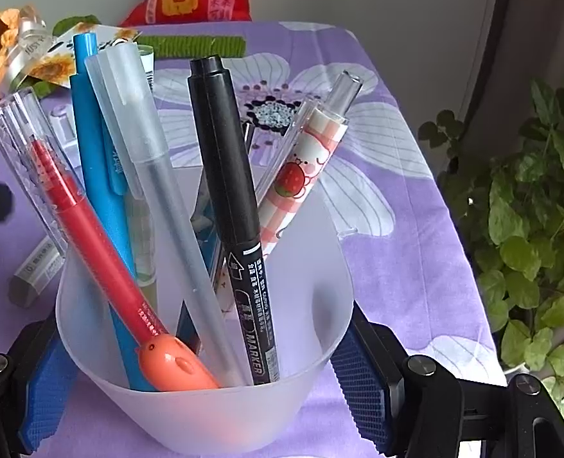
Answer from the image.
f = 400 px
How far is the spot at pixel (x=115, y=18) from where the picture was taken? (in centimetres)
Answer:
Maybe 57.7 centimetres.
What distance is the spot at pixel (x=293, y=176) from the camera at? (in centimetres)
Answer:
10.1 centimetres.
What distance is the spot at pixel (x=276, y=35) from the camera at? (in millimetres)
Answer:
Estimated at 407 millimetres.
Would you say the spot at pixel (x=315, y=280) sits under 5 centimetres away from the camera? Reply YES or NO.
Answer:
NO
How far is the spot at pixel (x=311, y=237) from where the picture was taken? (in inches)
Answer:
It's roughly 5.2 inches from the lens.
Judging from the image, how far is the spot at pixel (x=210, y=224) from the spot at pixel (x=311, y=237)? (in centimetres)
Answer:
About 3.9 centimetres, straight-line.
